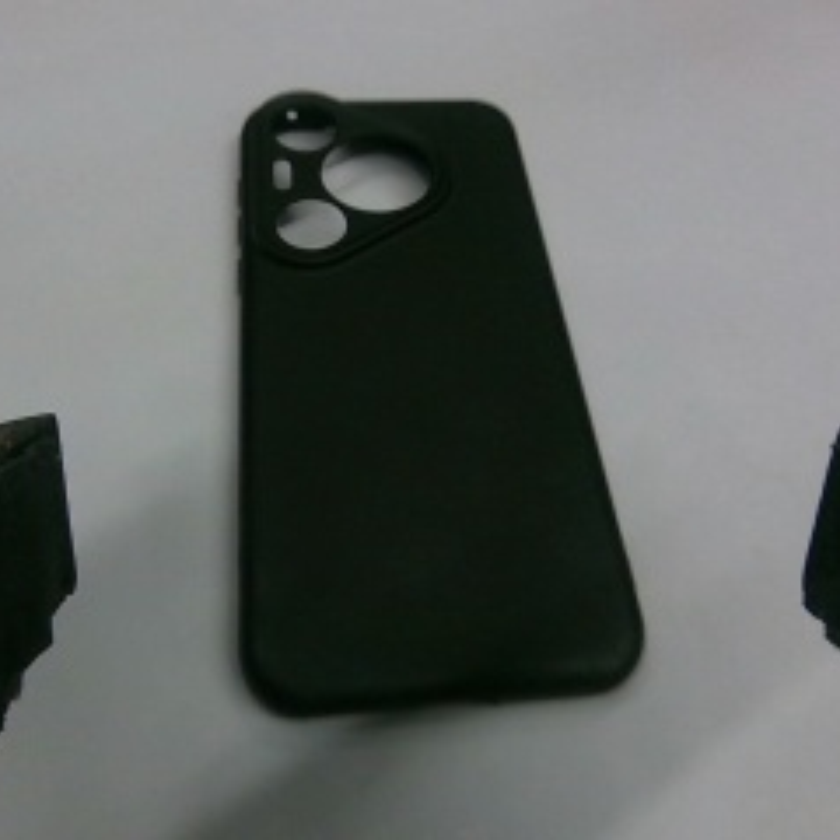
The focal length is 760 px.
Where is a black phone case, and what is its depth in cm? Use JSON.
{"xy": [421, 400], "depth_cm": 17.0}
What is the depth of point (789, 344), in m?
0.194
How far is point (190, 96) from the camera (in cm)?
22.9
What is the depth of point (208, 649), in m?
0.150
